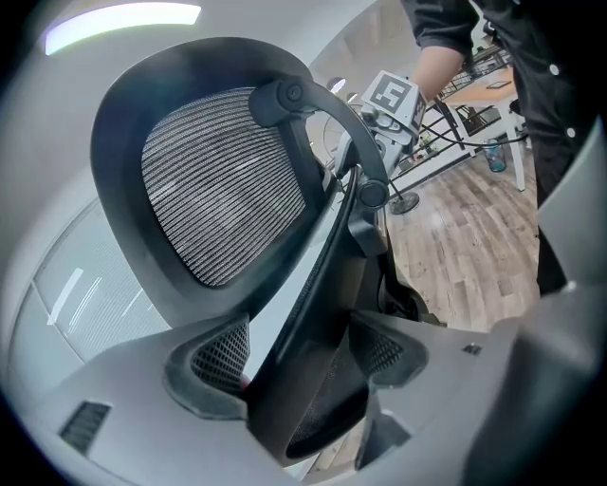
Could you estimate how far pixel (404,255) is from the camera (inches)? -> 42.4
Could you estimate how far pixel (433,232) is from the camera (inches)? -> 37.6
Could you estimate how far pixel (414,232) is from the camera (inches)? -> 44.5
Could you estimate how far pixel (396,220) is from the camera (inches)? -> 56.2
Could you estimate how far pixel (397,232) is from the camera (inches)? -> 51.7
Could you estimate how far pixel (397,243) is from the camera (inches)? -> 48.1
